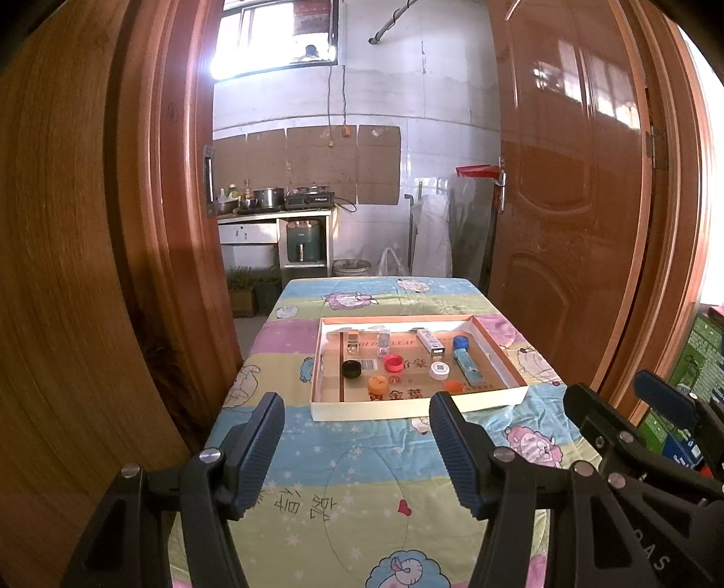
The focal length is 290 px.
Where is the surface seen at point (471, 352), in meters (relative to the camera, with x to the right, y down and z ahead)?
(0.193, 0.100, 0.479)

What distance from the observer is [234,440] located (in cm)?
8.0

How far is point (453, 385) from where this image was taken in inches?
15.17

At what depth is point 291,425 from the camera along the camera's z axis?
0.327 meters

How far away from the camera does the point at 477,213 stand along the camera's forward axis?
168.0cm

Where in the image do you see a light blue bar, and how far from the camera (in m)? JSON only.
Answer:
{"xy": [466, 364], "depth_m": 0.428}

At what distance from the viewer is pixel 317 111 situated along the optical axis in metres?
1.965

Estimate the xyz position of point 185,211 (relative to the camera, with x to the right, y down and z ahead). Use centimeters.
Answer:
(-20.9, -10.4, 29.2)

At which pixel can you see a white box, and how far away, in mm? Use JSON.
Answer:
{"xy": [430, 343], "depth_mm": 482}

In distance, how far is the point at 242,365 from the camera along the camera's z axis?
447mm

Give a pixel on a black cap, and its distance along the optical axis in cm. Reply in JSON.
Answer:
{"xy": [351, 369], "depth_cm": 41.7}

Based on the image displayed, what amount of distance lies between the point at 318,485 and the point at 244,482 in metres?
0.231

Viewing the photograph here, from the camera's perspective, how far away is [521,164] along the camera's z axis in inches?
36.90

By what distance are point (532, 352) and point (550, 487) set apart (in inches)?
19.86

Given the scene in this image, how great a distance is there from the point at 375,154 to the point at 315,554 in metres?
2.356

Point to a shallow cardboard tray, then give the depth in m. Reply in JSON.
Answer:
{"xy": [399, 409], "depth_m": 0.335}

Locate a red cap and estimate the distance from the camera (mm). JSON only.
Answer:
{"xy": [394, 362], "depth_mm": 443}

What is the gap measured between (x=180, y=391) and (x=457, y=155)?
2.449m

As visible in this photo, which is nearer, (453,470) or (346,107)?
(453,470)

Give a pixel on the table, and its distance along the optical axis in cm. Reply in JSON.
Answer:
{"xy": [361, 487], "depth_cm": 24.9}

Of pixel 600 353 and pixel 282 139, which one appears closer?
pixel 600 353

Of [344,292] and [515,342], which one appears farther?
[344,292]

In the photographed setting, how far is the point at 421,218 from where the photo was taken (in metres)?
1.645
